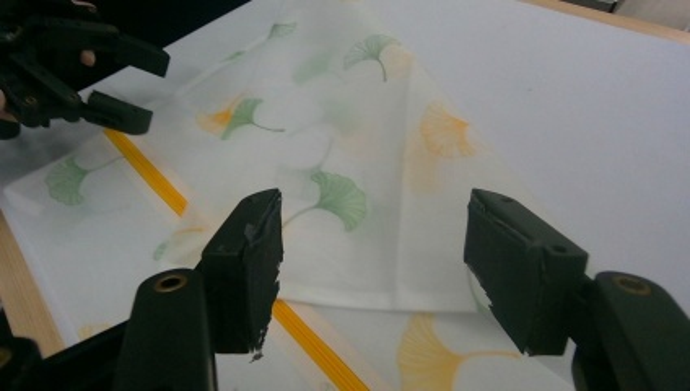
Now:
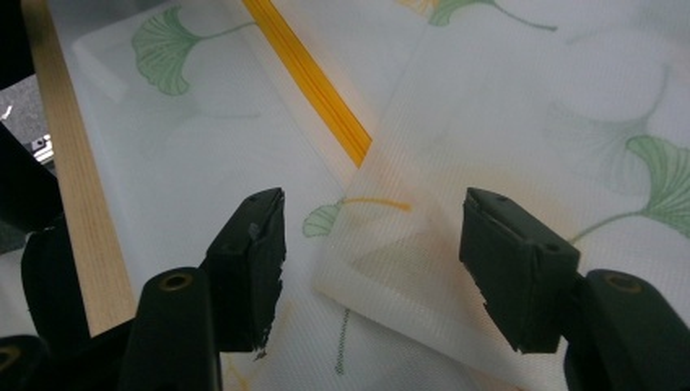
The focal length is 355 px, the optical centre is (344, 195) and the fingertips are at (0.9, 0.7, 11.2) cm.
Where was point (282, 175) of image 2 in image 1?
[143, 233]
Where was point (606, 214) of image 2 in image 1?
[301, 211]
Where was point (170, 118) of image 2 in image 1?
[72, 218]
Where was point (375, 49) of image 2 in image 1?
[192, 157]
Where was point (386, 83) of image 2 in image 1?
[196, 173]
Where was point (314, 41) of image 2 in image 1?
[158, 160]
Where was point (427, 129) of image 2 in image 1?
[216, 190]
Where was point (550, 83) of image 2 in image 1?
[279, 157]
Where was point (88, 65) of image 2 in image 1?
[15, 200]
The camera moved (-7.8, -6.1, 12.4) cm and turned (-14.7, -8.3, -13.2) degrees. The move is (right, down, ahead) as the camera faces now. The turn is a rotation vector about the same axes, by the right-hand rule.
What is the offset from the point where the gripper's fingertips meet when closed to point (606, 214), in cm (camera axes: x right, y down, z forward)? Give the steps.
In image 1: (301, 211)
Lens distortion: small
Corrected for the turn = (301, 211) rotated by (14.7, 8.3, 13.2) degrees = (360, 115)
Disparity in x = 360 - 606 = -246 px
Pixels from centre = 360 - 344 = 16 px
Depth = (focal length * move right - pixels from centre * move ahead) / disparity = (355 * (-7.8) - 16 * 12.4) / (-246) = (-2769 - 198.4) / (-246) = -2967.4 / (-246) = 12.1 cm
Right of the camera = (x - centre x) * depth / focal length = (606 - 344) * 12.1 / 355 = 8.9 cm
Down from the camera = (y - centre y) * depth / focal length = (214 - 195) * 12.1 / 355 = 0.6 cm
Offset = (right, down, depth) - fingertips = (8.9, 0.6, 12.1) - (0.9, 0.7, 11.2) = (8.0, -0.1, 0.9) cm
Would closing now pinch that exact spot? no
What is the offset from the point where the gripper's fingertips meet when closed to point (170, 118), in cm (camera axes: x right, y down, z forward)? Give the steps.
In image 1: (72, 218)
Lens distortion: small
Corrected for the turn = (72, 218) rotated by (14.7, 8.3, 13.2) degrees = (150, 75)
Disparity in y = 75 - 118 = -43 px
Pixels from centre = 75 - 195 = -120 px
Depth = (focal length * move down - pixels from centre * move ahead) / disparity = (355 * (-6.1) - (-120) * 12.4) / (-43) = (-2165.5 - (-1488)) / (-43) = -677.5 / (-43) = 15.8 cm
Right of the camera = (x - centre x) * depth / focal length = (170 - 344) * 15.8 / 355 = -7.7 cm
Down from the camera = (y - centre y) * depth / focal length = (118 - 195) * 15.8 / 355 = -3.4 cm
Offset = (right, down, depth) - fingertips = (-7.7, -3.4, 15.8) - (0.9, 0.7, 11.2) = (-8.6, -4.1, 4.6) cm
Would closing now pinch that exact spot? no
